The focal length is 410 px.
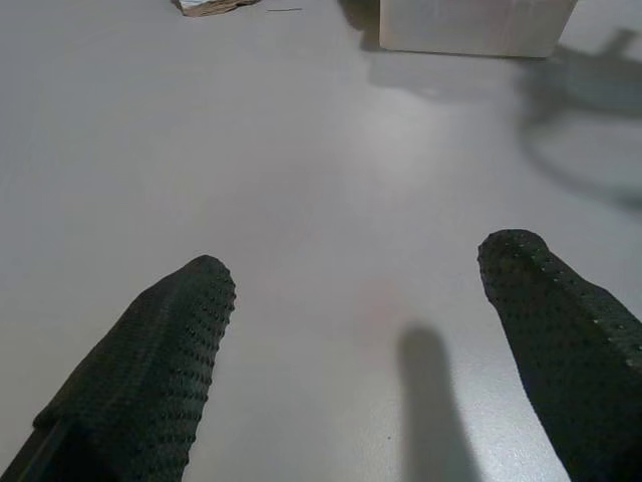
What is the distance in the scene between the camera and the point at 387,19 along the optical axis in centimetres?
23.5

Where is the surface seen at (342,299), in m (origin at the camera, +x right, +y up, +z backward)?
(0.006, -0.020, -0.134)

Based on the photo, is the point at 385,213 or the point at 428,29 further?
the point at 428,29

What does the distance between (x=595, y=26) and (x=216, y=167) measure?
9.29 inches

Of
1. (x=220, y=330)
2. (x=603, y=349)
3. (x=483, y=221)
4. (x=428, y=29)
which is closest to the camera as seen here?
(x=603, y=349)

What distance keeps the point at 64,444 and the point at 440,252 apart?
4.77 inches

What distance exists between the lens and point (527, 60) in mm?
222

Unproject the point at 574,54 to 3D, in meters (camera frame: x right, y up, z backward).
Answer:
(0.138, 0.101, -0.223)

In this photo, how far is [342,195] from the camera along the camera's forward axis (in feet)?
0.541

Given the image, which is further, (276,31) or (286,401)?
(276,31)

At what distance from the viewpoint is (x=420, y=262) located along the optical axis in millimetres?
142

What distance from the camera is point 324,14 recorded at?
0.863ft

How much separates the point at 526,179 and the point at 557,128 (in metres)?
0.041

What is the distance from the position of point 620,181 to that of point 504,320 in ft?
0.393

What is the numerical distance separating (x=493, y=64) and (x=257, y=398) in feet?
0.682

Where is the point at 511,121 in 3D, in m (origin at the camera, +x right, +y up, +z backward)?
(0.088, 0.055, -0.192)

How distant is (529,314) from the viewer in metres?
0.080

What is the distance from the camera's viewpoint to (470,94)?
206 mm

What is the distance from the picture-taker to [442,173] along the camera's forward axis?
17.1cm

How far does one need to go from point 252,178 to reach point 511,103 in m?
0.132

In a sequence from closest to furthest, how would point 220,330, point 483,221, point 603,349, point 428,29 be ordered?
1. point 603,349
2. point 220,330
3. point 483,221
4. point 428,29

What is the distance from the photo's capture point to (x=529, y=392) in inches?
3.11

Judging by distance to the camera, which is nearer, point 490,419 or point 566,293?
point 566,293
